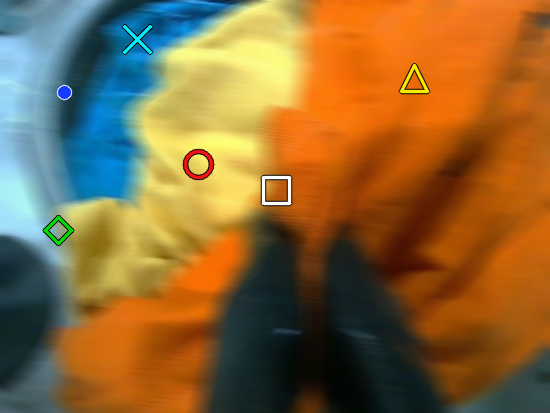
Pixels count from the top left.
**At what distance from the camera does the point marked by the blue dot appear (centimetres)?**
21.9cm

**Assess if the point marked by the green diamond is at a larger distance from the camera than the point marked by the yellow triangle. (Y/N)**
Y

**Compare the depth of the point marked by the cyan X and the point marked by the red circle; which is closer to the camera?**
the point marked by the red circle

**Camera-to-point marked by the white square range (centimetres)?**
7.4cm

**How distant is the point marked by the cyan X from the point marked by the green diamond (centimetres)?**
13.4cm

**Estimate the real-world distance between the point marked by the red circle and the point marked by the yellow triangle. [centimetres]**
9.8cm

